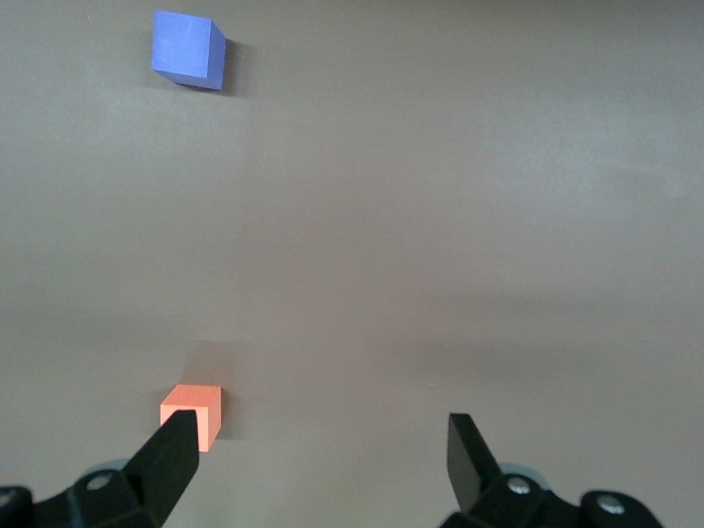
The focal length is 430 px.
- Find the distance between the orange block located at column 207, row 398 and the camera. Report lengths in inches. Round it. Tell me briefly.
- Close to 22 inches.
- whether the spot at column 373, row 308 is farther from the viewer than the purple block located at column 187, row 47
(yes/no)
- yes
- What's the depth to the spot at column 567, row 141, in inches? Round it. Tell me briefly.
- Maybe 22 inches.
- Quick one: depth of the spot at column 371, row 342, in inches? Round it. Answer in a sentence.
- The depth is 23 inches.
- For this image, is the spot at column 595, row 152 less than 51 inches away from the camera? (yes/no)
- yes
